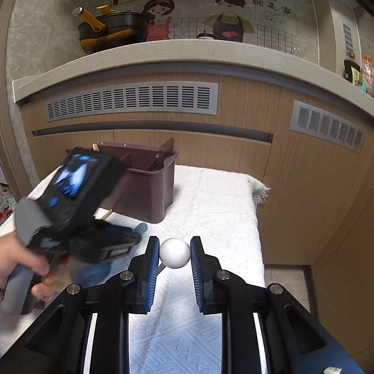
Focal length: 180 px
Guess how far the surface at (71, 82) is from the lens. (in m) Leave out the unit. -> 0.394
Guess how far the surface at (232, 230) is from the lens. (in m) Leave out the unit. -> 0.297
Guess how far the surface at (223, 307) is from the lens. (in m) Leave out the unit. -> 0.060
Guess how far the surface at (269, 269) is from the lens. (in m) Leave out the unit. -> 0.749
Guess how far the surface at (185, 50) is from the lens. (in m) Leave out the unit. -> 0.309
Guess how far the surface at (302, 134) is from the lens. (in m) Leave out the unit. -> 0.382
